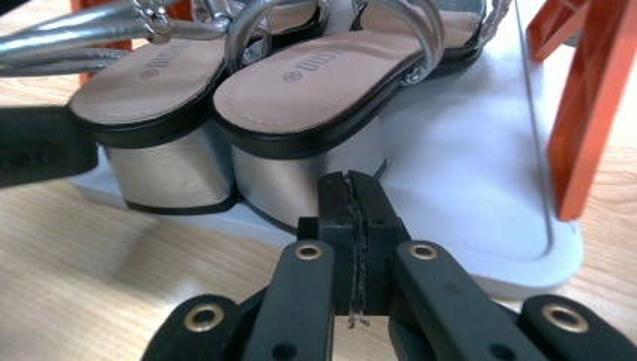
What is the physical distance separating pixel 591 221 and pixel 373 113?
0.104 meters

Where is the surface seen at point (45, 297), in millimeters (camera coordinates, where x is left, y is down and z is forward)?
(117, 50, 140)

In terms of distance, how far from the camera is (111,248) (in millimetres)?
151

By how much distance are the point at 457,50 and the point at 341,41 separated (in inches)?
3.25

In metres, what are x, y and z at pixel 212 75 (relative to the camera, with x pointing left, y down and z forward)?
(0.039, -0.038, 0.120)

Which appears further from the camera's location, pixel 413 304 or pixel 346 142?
pixel 346 142

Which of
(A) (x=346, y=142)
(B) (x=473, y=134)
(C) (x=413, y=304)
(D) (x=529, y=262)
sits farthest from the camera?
(B) (x=473, y=134)

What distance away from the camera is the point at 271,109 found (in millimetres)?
101

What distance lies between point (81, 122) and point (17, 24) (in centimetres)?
34.6

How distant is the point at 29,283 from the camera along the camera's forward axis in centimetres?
14.5

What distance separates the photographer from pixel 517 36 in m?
0.206

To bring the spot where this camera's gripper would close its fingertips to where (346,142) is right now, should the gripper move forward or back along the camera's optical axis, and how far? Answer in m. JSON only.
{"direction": "back", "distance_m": 0.018}

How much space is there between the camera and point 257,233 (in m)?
0.140

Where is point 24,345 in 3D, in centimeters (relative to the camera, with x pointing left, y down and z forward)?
(11.5, 6.5, 12.8)

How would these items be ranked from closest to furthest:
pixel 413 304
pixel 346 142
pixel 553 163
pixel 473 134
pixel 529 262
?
1. pixel 413 304
2. pixel 346 142
3. pixel 529 262
4. pixel 553 163
5. pixel 473 134

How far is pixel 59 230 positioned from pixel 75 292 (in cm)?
4.0

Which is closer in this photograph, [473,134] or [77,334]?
[77,334]

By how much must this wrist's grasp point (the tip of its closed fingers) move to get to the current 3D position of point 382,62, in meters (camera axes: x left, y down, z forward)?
(-0.015, -0.049, 0.005)

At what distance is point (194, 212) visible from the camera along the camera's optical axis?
0.462 ft

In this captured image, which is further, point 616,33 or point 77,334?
point 77,334

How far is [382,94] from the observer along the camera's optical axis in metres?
0.112

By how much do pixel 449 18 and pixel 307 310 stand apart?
0.669 ft

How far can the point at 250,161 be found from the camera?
0.113 m

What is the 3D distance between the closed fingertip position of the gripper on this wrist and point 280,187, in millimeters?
22

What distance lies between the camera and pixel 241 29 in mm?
114

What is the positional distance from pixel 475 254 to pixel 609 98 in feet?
0.226

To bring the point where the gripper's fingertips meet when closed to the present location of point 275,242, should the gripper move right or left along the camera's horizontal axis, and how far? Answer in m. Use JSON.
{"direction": "left", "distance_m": 0.027}
